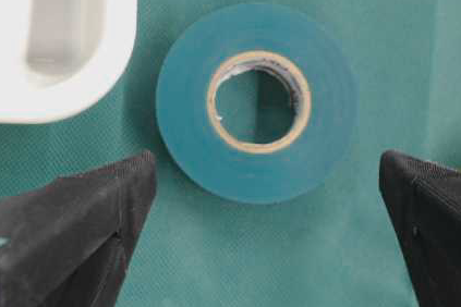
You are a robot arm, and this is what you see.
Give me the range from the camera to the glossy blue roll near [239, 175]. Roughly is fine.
about 24 cm
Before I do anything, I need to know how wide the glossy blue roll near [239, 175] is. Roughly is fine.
about 7 cm
